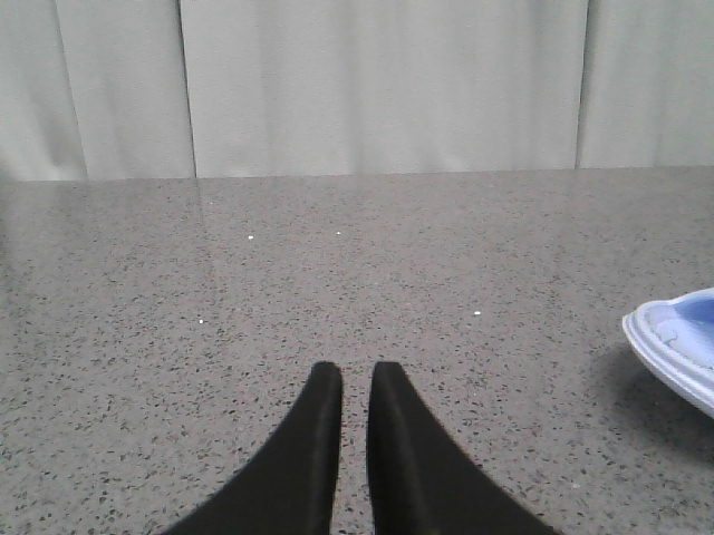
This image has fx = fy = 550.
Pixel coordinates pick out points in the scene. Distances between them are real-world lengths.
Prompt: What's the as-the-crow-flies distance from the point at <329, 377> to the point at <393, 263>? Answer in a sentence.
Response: As the crow flies, the point at <329, 377> to the point at <393, 263> is 298 millimetres.

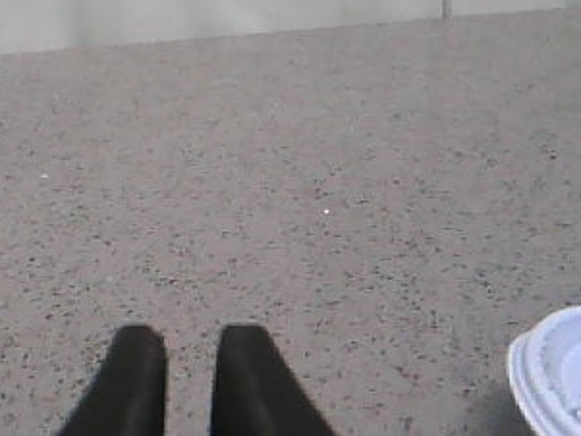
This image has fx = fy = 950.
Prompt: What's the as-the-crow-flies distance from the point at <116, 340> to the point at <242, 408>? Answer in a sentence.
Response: As the crow flies, the point at <116, 340> to the point at <242, 408> is 21 millimetres.

